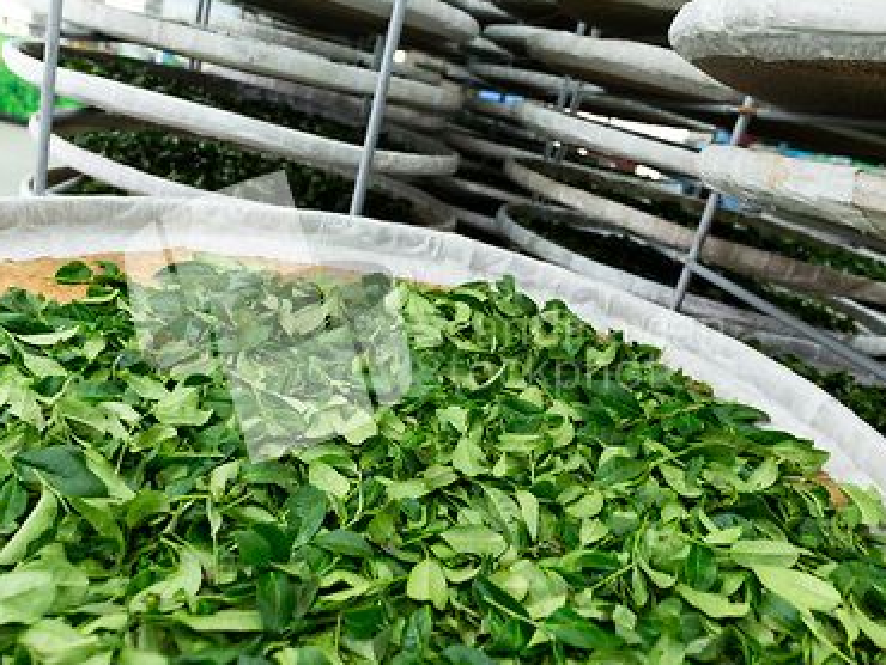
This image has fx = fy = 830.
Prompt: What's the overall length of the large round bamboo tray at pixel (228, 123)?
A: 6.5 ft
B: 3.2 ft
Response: B

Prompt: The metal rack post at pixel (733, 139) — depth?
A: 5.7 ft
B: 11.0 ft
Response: A

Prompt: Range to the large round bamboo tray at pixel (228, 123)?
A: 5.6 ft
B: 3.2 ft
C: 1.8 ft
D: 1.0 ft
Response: A

